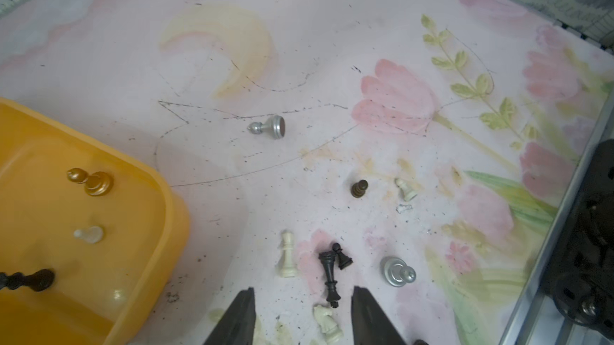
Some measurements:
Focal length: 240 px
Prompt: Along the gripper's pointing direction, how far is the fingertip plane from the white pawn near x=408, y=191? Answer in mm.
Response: The white pawn near x=408, y=191 is 161 millimetres ahead.

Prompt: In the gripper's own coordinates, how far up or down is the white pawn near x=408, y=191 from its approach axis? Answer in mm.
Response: Shift 52 millimetres down.

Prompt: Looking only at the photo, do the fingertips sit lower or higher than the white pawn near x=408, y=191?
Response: In the photo, the fingertips appear lower than the white pawn near x=408, y=191.

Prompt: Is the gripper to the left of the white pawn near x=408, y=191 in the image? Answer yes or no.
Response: Yes.

